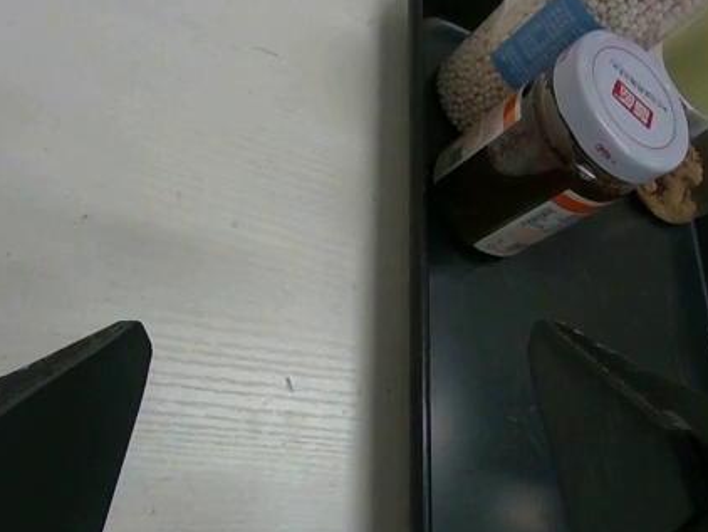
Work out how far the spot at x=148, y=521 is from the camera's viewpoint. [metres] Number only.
0.206
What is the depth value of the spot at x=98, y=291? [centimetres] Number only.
22.2
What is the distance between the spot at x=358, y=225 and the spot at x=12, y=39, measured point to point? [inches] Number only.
5.9
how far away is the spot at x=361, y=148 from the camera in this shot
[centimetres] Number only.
30.0
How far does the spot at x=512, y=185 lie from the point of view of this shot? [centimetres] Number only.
26.8
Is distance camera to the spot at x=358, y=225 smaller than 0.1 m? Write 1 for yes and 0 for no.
0
